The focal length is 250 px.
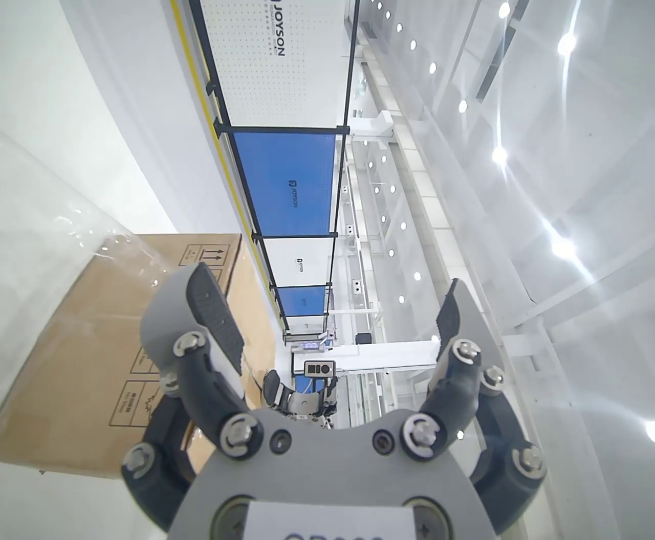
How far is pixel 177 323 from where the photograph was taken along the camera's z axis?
0.076 meters

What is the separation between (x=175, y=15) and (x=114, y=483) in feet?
7.531

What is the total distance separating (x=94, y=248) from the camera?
27.0 centimetres

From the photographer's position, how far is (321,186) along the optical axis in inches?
105.19

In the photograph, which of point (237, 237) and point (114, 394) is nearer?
point (114, 394)

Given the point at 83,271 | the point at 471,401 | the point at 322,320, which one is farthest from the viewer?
the point at 322,320

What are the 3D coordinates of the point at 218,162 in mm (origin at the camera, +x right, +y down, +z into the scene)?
(-1051, -976, 2170)

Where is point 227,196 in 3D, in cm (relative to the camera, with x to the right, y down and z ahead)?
(-106.1, -73.7, 239.9)

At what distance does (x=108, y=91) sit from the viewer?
0.980 m

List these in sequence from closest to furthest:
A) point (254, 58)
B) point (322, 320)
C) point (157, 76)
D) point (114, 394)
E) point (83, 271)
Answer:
point (114, 394)
point (83, 271)
point (157, 76)
point (254, 58)
point (322, 320)

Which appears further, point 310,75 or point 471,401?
point 310,75

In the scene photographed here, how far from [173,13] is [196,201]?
1.160 metres

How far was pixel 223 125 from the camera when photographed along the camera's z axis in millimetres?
2071

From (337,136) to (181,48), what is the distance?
4.523 feet

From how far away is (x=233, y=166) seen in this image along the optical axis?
7.972 feet

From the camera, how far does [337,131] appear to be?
2.172 m

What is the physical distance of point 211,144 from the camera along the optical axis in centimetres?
201.6

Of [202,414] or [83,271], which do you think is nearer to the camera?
[202,414]

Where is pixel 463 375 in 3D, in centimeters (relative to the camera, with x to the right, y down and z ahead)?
(3.6, 3.0, 6.8)

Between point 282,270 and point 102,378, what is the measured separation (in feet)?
12.634

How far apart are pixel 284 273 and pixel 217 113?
8.089 ft

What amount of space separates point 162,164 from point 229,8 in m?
1.111

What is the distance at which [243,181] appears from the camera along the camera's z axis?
2.549 meters
